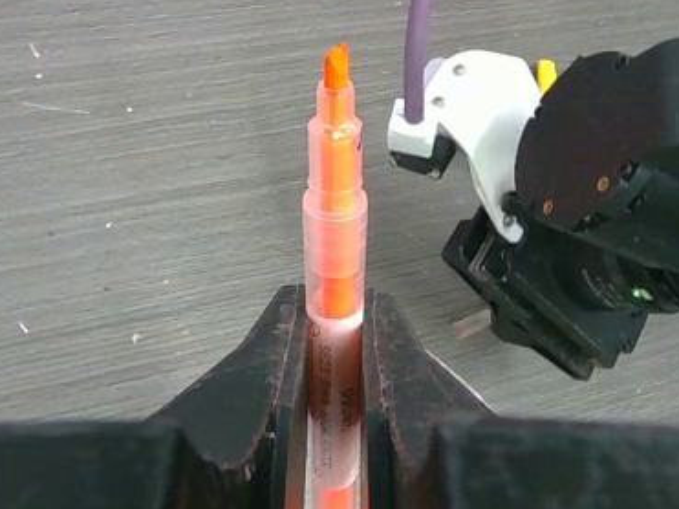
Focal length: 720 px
Who's farther from the camera here, the spot at pixel [372, 2] or the spot at pixel [246, 242]? Answer in a sentence. The spot at pixel [372, 2] is more distant.
Who's farther from the camera here, the spot at pixel [337, 279] or the spot at pixel [81, 118]? Answer in a sentence. The spot at pixel [81, 118] is more distant.
Who's farther from the camera here, the spot at pixel [646, 412] or the spot at pixel [262, 392]? Answer in a sentence. The spot at pixel [646, 412] is more distant.
